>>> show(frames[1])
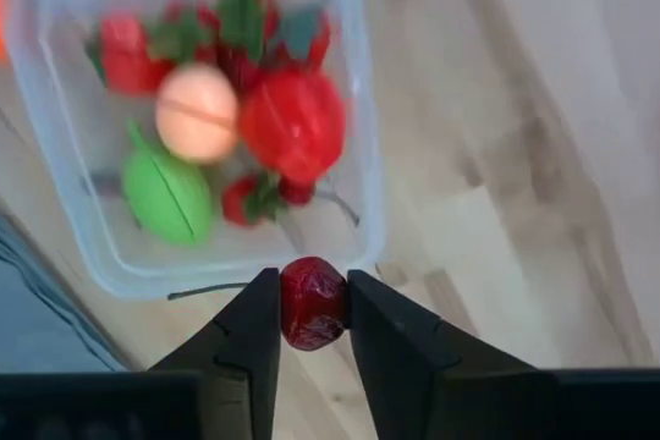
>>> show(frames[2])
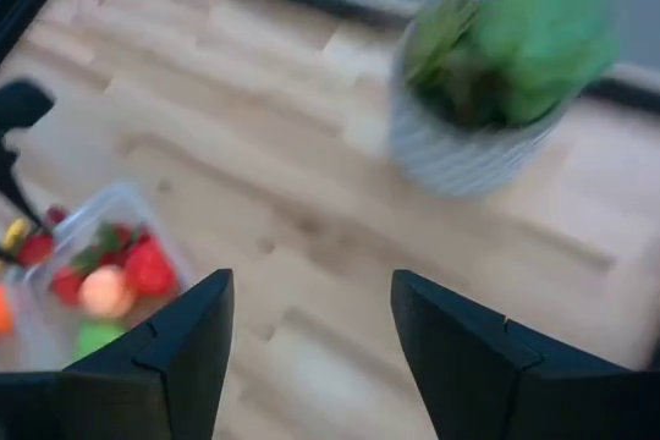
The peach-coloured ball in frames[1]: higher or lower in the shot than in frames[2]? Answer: Higher.
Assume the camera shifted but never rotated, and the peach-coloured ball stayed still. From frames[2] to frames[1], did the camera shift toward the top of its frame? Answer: No.
